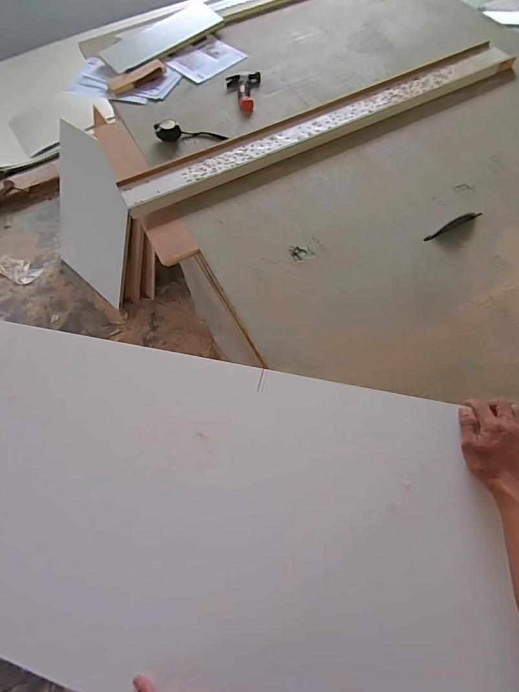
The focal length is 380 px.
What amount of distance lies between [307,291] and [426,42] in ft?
3.174

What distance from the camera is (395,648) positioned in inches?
21.88

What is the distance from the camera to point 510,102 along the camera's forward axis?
3.330ft

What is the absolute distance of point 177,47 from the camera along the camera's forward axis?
120.6 centimetres

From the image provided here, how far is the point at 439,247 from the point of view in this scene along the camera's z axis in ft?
2.689

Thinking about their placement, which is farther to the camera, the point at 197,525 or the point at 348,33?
the point at 348,33

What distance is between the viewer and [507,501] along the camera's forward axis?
0.496 m

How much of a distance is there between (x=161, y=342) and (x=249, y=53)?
1.092 metres

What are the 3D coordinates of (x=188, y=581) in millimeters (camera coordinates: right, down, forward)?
(-113, 376, 607)

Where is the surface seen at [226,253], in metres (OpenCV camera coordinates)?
(-0.072, -0.205, 0.838)

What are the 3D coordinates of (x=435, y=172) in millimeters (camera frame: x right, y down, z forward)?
(427, -420, 919)

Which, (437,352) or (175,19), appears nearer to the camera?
(437,352)

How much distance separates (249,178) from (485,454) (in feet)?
2.558

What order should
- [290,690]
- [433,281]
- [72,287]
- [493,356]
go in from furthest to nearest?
[72,287]
[433,281]
[493,356]
[290,690]

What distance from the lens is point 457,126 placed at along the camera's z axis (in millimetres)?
998

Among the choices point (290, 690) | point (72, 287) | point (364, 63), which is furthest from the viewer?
point (72, 287)

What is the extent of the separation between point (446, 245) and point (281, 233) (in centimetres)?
35.9

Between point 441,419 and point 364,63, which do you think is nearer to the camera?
point 441,419

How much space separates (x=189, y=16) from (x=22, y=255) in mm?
1315

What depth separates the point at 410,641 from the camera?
55.1 cm

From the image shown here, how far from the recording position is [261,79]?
3.678ft

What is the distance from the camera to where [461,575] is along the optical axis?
1.777ft

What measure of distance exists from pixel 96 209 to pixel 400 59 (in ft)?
4.163
